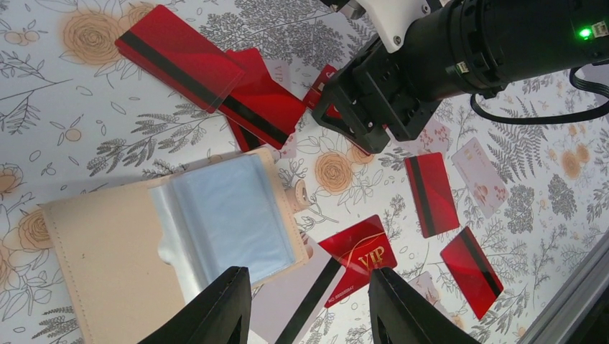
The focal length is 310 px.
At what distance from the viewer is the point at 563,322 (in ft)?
1.219

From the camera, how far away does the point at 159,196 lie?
0.738 feet

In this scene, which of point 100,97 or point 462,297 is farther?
point 462,297

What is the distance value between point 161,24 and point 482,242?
39.0 cm

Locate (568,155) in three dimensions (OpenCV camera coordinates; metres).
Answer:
(0.380, -0.023, 0.445)

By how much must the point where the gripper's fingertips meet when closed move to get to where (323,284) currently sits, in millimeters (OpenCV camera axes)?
(13, 64, 172)

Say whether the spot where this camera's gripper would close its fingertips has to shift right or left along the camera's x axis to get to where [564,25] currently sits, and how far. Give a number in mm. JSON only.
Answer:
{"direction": "right", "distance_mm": 113}

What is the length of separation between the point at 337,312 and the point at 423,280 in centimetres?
9.9

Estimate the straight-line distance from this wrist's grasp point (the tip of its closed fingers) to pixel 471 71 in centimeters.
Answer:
15.4

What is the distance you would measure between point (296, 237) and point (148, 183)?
0.401 ft

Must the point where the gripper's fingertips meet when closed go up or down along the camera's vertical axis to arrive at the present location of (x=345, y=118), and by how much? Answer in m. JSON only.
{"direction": "up", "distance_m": 0.073}

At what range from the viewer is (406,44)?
0.202 m

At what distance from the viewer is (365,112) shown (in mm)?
225

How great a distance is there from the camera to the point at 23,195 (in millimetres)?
200

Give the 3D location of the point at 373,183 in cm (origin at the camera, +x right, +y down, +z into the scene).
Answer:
(6.6, 1.3, 30.7)

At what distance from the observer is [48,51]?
0.220 meters

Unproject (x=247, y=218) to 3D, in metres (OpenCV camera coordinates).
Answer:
(-0.046, 0.037, 0.243)

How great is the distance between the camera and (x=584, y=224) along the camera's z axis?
430mm

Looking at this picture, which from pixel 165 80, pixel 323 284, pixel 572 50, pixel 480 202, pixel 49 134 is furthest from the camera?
pixel 480 202

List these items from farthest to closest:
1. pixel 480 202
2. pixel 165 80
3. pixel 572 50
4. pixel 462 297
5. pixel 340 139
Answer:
pixel 480 202, pixel 462 297, pixel 340 139, pixel 165 80, pixel 572 50

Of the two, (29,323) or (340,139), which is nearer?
(29,323)

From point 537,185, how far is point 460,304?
0.676 ft

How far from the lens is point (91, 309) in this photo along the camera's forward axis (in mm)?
186

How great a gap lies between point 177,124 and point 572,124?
1.807ft

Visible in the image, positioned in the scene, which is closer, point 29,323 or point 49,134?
point 29,323

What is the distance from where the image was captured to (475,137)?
375mm

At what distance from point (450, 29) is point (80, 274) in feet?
0.853
